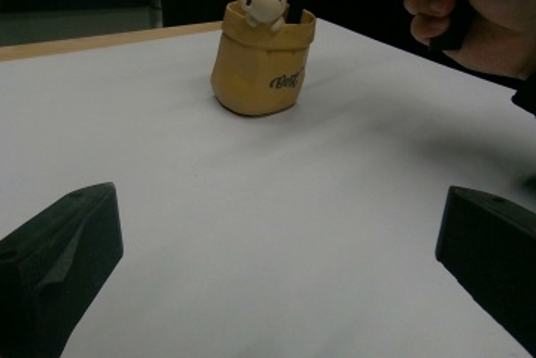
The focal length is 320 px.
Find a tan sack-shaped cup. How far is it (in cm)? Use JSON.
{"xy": [258, 76], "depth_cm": 25.9}
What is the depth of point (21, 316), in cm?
5.4
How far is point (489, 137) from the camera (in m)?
0.310
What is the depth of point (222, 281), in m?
0.160
